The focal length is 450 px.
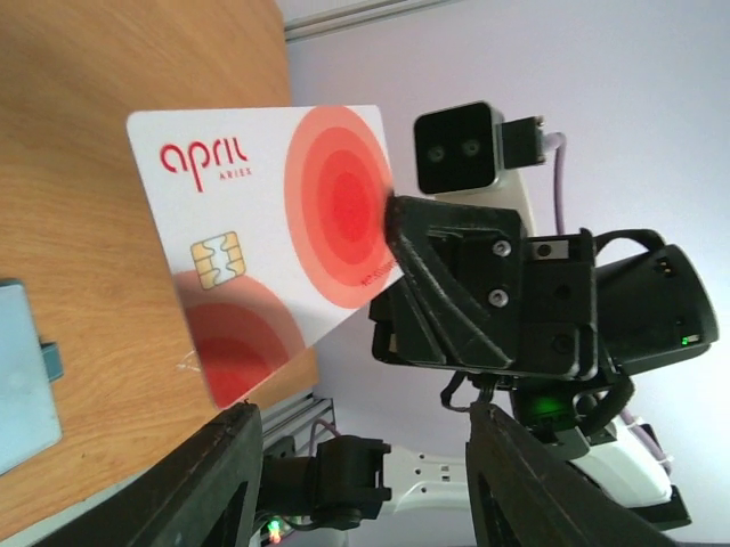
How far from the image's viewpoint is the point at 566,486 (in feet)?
0.200

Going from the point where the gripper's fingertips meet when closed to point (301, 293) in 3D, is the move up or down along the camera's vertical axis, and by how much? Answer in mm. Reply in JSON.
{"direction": "up", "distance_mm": 29}

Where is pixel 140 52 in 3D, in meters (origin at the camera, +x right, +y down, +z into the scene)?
(-0.206, -0.203, 0.414)

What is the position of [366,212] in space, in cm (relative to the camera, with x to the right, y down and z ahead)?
(0.2, -1.6, 12.6)

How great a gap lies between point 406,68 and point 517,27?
20.7 centimetres

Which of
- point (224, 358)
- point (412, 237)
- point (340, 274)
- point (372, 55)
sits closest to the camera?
point (224, 358)

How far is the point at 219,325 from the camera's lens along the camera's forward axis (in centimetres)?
8.2

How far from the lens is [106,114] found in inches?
14.15

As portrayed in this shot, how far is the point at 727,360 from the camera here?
0.671 meters

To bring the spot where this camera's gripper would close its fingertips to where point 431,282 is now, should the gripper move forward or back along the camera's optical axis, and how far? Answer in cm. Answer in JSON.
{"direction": "forward", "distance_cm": 5.0}

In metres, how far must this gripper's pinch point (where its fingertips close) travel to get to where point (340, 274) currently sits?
0.038

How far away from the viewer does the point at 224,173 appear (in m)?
0.083

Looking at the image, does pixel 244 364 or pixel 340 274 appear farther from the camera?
pixel 340 274

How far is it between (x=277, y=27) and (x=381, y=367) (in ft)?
2.117

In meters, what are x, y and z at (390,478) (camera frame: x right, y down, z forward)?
(0.031, 0.217, 0.464)

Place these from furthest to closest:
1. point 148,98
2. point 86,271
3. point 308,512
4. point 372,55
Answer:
point 372,55
point 308,512
point 148,98
point 86,271

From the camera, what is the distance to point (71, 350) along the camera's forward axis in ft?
0.980

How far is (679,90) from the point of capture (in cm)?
71.8

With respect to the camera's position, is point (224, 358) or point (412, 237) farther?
point (412, 237)

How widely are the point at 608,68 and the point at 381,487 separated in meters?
0.750

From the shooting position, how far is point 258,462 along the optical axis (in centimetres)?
9.6

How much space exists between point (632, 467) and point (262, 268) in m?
0.403

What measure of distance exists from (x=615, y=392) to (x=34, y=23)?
45.2 cm

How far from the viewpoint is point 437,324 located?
16.2 cm

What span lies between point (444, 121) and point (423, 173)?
2.7 cm

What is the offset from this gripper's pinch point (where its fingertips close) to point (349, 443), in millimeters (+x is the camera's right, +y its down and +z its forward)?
(-13, 153, 384)

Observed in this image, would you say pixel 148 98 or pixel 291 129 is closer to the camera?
pixel 291 129
